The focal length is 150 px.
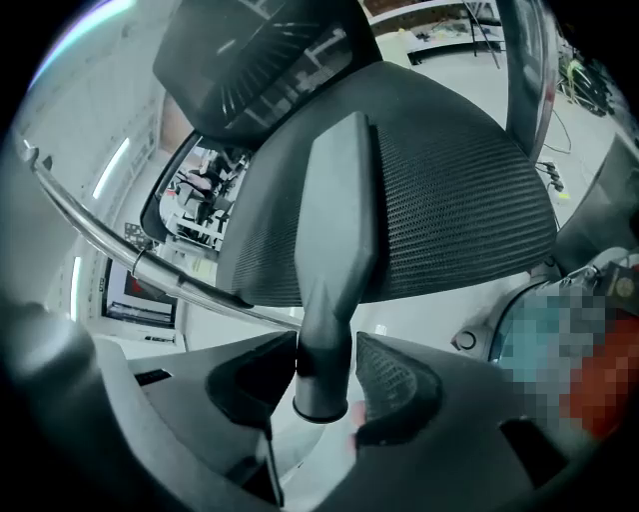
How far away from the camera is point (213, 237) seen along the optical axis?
2.477 meters

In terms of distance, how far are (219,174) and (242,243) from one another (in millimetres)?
4014

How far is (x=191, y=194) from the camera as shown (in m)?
1.443

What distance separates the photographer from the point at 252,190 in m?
0.284

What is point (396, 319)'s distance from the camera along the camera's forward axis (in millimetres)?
674

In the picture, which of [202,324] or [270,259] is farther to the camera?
[202,324]

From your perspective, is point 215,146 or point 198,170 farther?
point 198,170

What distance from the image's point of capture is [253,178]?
0.311 m

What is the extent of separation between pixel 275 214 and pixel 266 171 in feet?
0.478

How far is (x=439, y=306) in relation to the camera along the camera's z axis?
1.945ft

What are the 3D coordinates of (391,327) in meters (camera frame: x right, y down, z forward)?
(0.342, 0.338, 0.682)

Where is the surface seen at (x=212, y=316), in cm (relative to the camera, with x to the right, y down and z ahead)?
(-184.7, 94.1, 209.8)

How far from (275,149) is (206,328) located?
10.347 ft

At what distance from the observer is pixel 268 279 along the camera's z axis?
16.7 cm

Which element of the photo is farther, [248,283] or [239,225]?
[239,225]

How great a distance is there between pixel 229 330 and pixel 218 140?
2.092 m

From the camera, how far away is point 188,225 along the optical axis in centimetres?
131.4

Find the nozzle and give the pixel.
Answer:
[339, 210]
